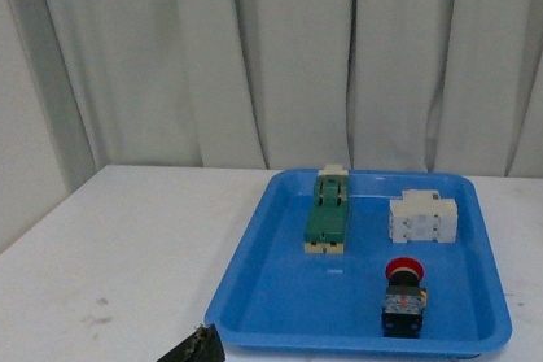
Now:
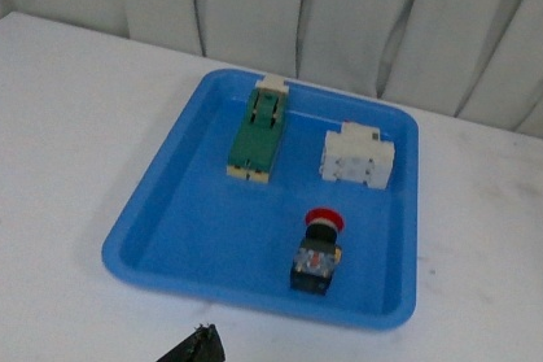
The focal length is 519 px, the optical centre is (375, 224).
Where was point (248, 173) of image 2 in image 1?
[324, 247]
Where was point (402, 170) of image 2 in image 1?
[467, 221]
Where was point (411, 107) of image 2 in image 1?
[462, 174]
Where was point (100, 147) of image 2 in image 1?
[190, 249]
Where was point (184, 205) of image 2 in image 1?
[271, 282]
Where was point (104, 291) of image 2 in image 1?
hidden
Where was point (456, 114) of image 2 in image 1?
[507, 173]
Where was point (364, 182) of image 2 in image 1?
[434, 239]
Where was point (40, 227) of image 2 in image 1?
[146, 318]
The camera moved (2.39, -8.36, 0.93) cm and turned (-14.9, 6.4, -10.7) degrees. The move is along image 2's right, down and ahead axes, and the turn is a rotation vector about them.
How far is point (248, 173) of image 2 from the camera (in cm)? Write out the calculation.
In image 1: (324, 247)
Lens distortion: small
Corrected for the turn = (324, 247) rotated by (14.9, -6.4, 10.7) degrees = (272, 94)
Shift in y = 94 - 173 = -79 px
Pixels from centre = 94 - 224 = -130 px
Depth = (focal length × move down - pixels from centre × move ahead) / shift = (519 × (-8.36) - (-130) × 0.93) / (-79) = (-4338.84 - (-120.9)) / (-79) = -4217.94 / (-79) = 53.4 cm
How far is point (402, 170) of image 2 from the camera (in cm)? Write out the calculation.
In image 1: (467, 221)
Lens distortion: small
Corrected for the turn = (467, 221) rotated by (14.9, -6.4, 10.7) degrees = (422, 97)
Shift in y = 97 - 170 = -73 px
Pixels from centre = 97 - 224 = -127 px
Depth = (focal length × move down - pixels from centre × move ahead) / shift = (519 × (-8.36) - (-127) × 0.93) / (-73) = (-4338.84 - (-118.11)) / (-73) = -4220.73 / (-73) = 57.8 cm
